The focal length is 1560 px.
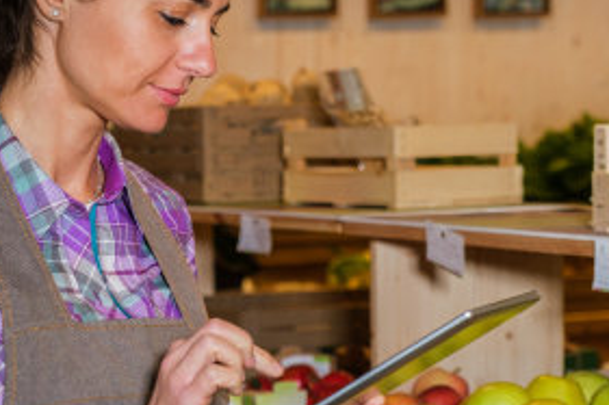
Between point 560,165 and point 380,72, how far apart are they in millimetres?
1582

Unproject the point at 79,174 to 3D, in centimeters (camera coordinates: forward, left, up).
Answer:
(174, 25, 3)

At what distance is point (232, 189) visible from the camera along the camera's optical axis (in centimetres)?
381

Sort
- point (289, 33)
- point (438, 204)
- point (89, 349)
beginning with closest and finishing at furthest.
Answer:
1. point (89, 349)
2. point (438, 204)
3. point (289, 33)

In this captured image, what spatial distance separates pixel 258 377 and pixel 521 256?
1.98 ft

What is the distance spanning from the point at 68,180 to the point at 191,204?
206cm

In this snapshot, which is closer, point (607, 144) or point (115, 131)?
point (607, 144)

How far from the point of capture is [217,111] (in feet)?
12.6

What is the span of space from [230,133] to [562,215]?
1.04m

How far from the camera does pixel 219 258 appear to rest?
4.94 meters

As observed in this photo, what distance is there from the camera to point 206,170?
3.78 m

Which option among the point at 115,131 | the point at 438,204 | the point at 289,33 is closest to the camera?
the point at 438,204

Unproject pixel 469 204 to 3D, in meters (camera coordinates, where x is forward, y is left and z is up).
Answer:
(3.43, -0.36, 0.00)

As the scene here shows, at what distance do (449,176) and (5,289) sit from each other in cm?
194

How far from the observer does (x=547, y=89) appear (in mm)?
7295

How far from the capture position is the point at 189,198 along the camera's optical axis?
3.85 m

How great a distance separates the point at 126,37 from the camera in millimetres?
1620

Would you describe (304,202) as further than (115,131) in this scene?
No

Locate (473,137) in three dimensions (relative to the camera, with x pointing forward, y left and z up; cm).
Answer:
(343, -37, 14)

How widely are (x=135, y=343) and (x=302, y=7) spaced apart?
5149mm

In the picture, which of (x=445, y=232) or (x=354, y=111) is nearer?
(x=445, y=232)

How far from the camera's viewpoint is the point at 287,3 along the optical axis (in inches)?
262

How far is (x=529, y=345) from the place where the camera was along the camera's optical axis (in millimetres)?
3127
